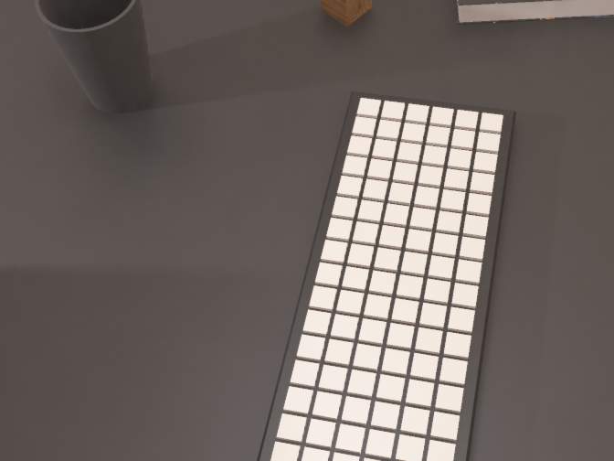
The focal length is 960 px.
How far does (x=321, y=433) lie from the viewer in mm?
604

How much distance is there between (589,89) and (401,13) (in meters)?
0.173

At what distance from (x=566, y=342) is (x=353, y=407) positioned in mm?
154

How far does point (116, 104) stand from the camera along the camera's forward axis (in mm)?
771

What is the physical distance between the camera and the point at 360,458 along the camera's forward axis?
59.6 centimetres

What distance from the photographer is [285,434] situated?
1.985 feet

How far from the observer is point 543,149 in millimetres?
730

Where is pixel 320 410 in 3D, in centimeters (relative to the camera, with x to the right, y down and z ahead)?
(0.8, 11.5, 61.2)

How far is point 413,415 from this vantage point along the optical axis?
1.985ft

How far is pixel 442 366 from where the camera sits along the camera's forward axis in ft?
2.039

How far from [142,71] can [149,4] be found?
118 mm

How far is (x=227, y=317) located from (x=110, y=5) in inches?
10.75

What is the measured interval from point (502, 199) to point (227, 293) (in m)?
0.209

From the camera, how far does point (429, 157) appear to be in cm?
71.3

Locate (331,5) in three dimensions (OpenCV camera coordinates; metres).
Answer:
(0.021, -0.191, 0.812)

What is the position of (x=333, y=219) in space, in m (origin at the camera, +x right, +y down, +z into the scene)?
(0.019, -0.008, 0.690)

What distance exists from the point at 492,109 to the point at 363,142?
0.104 m

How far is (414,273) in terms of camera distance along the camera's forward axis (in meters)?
0.661
